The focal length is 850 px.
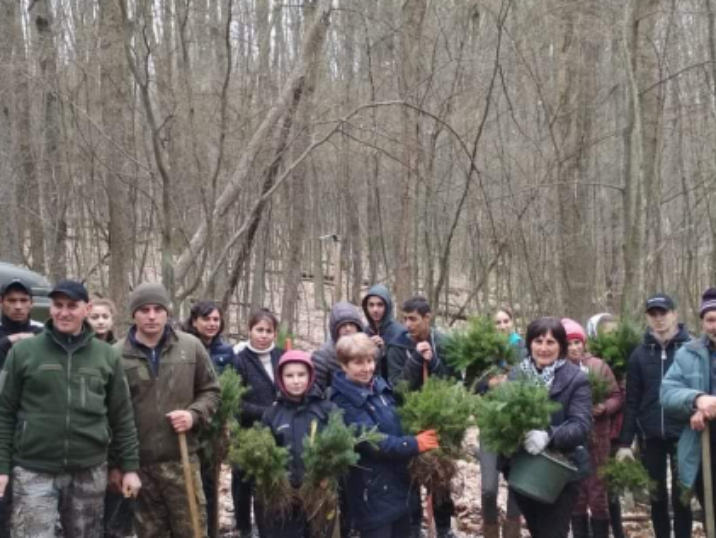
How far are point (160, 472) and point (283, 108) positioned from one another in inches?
153

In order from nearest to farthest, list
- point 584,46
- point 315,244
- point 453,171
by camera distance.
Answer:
point 584,46
point 453,171
point 315,244

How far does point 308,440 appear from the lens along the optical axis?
14.3 feet

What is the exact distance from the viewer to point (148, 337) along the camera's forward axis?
4.79 metres

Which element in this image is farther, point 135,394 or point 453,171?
point 453,171

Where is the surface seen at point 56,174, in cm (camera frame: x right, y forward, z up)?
(-461, 1316, 144)

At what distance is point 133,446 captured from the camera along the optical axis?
4526mm

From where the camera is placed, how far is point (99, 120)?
1235 cm

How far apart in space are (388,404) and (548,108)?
6.52m

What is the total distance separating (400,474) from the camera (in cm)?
466

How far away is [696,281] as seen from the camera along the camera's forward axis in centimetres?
1587

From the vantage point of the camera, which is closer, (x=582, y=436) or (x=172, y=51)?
(x=582, y=436)

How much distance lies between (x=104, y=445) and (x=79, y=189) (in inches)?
442

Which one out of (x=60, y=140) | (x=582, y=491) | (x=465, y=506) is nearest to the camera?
(x=582, y=491)

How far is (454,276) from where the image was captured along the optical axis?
23.6 m

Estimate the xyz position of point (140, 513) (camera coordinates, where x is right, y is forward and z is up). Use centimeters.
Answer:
(-123, 475, -138)

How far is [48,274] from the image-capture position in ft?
46.8

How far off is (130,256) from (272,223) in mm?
8052

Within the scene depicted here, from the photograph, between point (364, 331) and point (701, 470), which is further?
point (364, 331)

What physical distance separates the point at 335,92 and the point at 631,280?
23.0 ft

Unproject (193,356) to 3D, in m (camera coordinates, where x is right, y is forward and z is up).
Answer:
(-0.95, 4.88, -0.51)

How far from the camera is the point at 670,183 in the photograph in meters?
17.1

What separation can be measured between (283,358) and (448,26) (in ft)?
28.4
